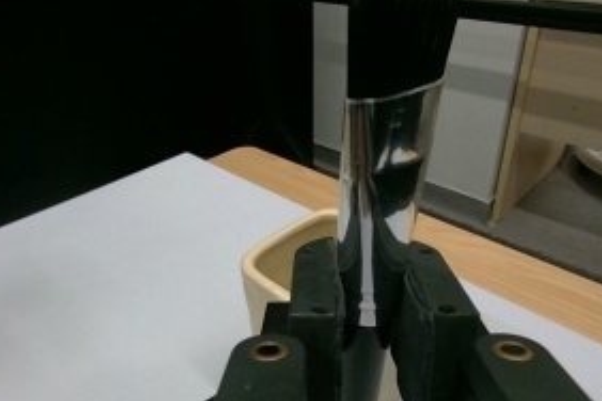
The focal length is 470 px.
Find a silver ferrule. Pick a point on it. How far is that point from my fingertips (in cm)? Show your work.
Where the fingertips would meet: at (360, 276), depth ~ 11.2 cm
Silver ferrule: at (389, 124), depth ~ 6.6 cm
Forward = object depth - fingertip depth = 6.6 - 11.2 = -4.6 cm
Right of the fingertips ~ 0.0 cm
Down from the fingertips ~ -2.4 cm
Total distance = sqrt(forward**2 + right**2 + down**2) = sqrt((-4.6)**2 + 0.0**2 + (-2.4)**2) = 5.2 cm
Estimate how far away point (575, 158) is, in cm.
190.3
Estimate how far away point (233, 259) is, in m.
0.425
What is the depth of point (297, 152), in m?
1.563
